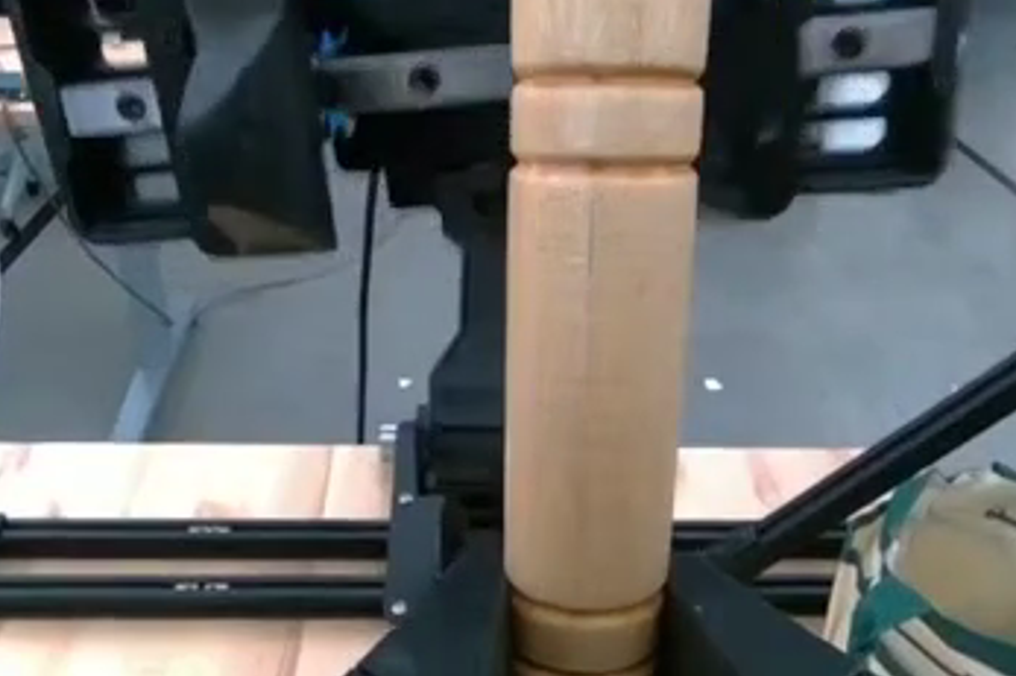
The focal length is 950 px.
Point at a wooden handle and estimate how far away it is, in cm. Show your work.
Pixel: (595, 343)
Edge pixels: (506, 352), (682, 359)
Size in the image = sqrt((682 - 506)**2 + (359 - 352)**2) = 176 px
True size ~ 1.6 cm
Distance = focal length * true size / size in the image = 950 * 1.6 / 176 = 8.6 cm
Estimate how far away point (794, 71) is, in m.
0.172
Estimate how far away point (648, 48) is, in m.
0.077
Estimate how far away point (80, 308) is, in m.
2.678
